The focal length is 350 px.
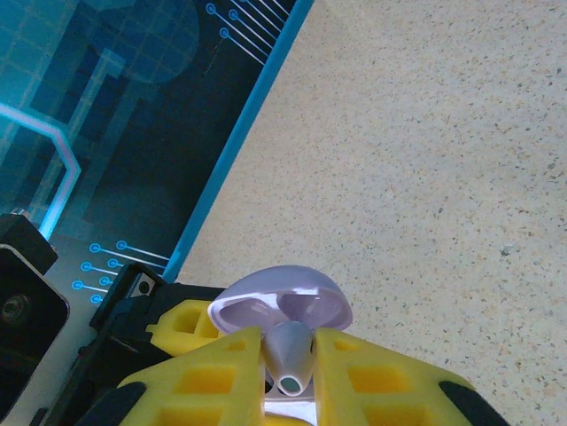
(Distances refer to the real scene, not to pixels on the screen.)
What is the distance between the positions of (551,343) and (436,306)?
0.078 metres

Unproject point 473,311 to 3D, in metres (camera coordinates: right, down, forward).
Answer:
(0.143, 0.071, 0.260)

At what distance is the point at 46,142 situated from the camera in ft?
1.738

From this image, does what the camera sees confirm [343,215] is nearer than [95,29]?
Yes

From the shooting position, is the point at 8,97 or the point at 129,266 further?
the point at 8,97

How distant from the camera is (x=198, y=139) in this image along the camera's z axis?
0.659 meters

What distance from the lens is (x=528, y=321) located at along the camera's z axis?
0.234 m

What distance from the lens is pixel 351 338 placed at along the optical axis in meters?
0.082

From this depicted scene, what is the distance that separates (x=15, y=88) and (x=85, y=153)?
122 millimetres

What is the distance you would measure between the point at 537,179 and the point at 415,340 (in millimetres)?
157

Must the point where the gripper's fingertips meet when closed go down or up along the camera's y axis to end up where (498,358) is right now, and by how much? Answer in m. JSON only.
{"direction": "down", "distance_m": 0.064}

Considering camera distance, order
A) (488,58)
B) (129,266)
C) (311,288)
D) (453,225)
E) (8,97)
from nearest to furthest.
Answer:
(311,288)
(129,266)
(453,225)
(488,58)
(8,97)

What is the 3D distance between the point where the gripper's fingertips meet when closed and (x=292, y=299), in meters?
0.016

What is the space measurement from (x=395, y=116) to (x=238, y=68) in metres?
0.391

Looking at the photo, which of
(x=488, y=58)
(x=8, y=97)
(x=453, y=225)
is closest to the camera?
(x=453, y=225)

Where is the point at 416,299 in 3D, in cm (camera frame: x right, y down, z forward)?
(11.3, 7.1, 29.5)

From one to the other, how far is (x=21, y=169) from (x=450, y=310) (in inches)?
23.79

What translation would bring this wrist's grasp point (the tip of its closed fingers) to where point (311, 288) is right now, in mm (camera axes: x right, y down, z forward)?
(6, -14, 5)

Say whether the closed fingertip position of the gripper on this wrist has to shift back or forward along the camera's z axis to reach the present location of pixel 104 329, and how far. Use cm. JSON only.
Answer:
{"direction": "forward", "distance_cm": 4.6}

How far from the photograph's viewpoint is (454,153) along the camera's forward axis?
0.317 m

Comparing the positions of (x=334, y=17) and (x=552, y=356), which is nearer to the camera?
(x=552, y=356)

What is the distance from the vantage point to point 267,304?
107 millimetres

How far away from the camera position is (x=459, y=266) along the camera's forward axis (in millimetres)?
280

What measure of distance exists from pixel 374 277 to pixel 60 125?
51.8 centimetres

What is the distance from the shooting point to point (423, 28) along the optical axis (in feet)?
1.311

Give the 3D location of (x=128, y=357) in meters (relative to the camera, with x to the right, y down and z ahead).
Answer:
(-0.063, 0.057, 0.140)

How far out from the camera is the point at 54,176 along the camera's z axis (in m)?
0.547
